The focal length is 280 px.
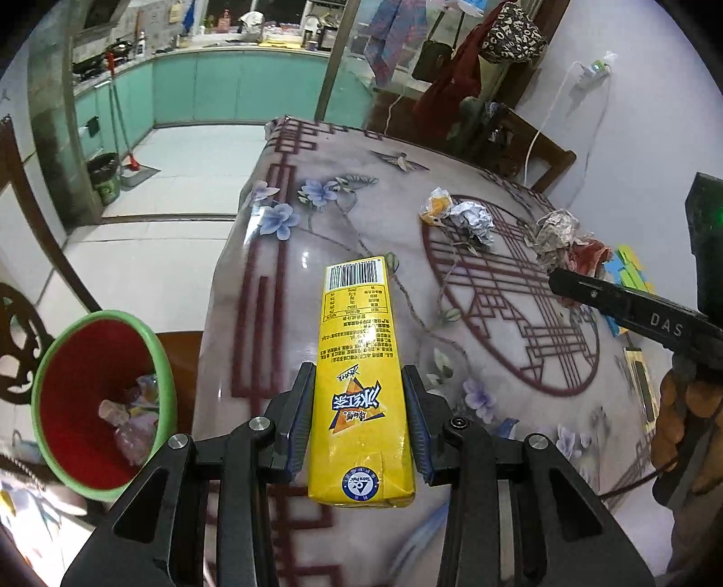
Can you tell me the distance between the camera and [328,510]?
16.2 centimetres

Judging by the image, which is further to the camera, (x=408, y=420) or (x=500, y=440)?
(x=408, y=420)

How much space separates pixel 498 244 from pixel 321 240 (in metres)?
0.32

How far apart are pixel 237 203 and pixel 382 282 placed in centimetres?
149.6

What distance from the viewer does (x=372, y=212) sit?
0.38 m

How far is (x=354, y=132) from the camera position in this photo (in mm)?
559

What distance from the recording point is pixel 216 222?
4.149 ft

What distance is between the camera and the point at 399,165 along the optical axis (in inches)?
19.95

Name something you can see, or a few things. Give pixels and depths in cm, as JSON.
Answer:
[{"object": "tall yellow drink carton", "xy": [357, 343], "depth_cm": 11.8}, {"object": "patterned table", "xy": [497, 316], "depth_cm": 33.2}]

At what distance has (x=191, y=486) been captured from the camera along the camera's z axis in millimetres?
53

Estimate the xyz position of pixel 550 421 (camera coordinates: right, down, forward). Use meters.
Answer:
(0.243, 0.155, 0.258)

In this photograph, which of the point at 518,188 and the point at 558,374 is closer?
the point at 558,374

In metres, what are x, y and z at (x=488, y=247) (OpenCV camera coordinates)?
(0.223, -0.084, 0.426)

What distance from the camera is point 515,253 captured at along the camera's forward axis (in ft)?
1.47

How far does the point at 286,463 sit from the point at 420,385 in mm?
57

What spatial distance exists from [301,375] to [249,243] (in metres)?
0.22

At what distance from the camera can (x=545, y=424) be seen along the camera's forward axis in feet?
0.83

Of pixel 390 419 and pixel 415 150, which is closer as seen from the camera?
pixel 390 419
